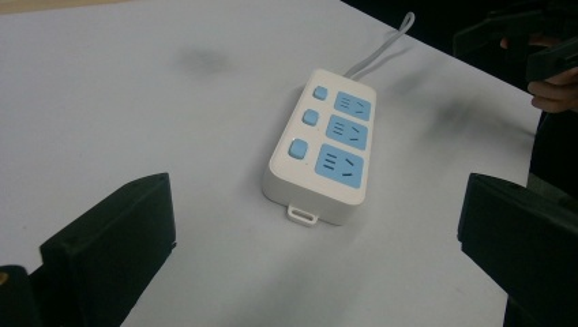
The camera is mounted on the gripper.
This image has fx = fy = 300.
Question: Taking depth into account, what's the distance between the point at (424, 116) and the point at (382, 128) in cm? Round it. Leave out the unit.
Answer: 8

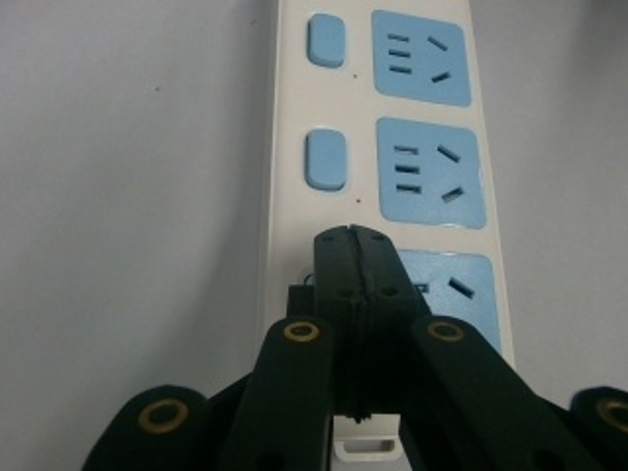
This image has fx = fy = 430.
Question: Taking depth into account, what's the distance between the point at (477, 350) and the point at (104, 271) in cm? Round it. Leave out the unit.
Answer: 11

